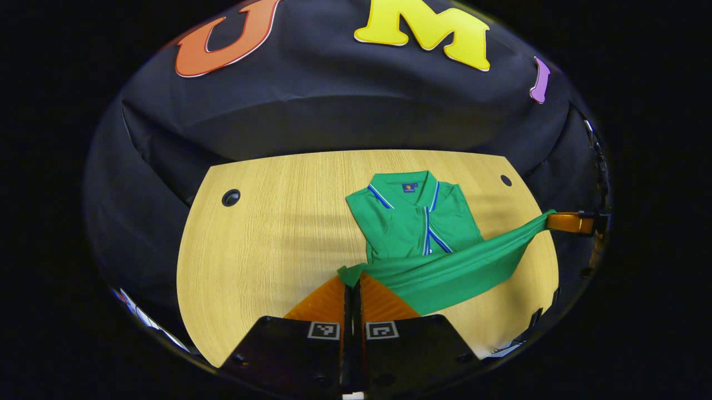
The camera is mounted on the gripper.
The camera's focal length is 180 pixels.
Depth estimate for the wooden table at (267, 222), please. Give it in m. Leave out the unit.
0.278
Depth estimate for point (264, 272), please. Give it in m. Leave out the unit.
0.229
Depth estimate for point (235, 231), please. Give it in m. Leave out the unit.
0.265
Depth estimate for point (223, 264), please. Give it in m. Leave out the unit.
0.229
Depth estimate for point (386, 249), please. Give it in m. Leave out the unit.
0.248
Depth estimate for point (322, 295), please. Give it in m. Leave out the unit.
0.100
